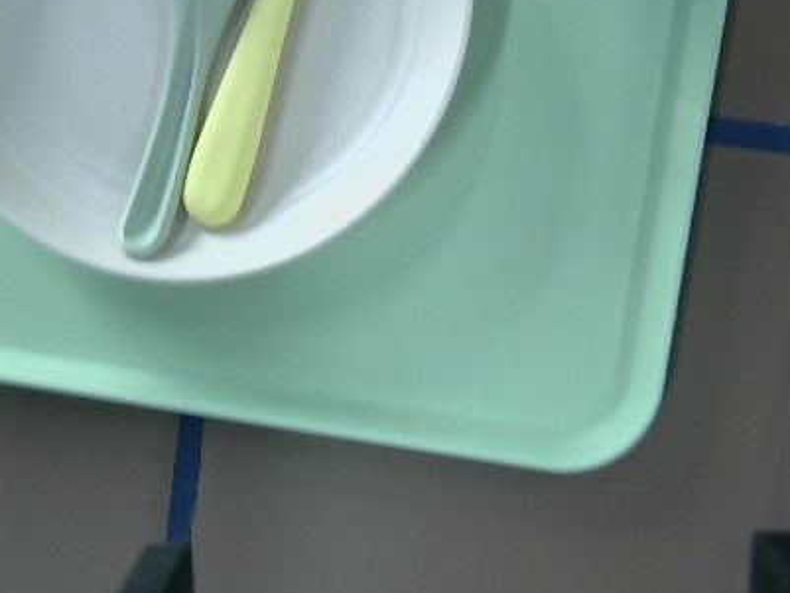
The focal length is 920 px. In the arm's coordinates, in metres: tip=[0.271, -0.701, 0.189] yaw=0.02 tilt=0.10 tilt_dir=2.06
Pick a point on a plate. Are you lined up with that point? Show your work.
Plate: at (28, 8)
Where the gripper would land: (457, 379)
Error right in the image ≈ -0.151 m
Error up in the image ≈ 0.137 m
Image right, in the arm's axes = (cos(yaw), sin(yaw)) = (cos(0.02), sin(0.02)) = (1.000, 0.020)
Image up, in the arm's axes = (-sin(yaw), cos(yaw)) = (-0.020, 1.000)
Move = error right · image right + error up · image up = -0.151 · (1.000, 0.020) + 0.137 · (-0.020, 1.000) = (-0.154, 0.134) m
New position = tip + move = (0.271, -0.701) + (-0.154, 0.134) = (0.117, -0.567) m
Length of the move = √((-0.154)² + 0.134²) = 0.204 m
Lined up (within 0.02 m)? 0.204 ≥ 0.02, so no
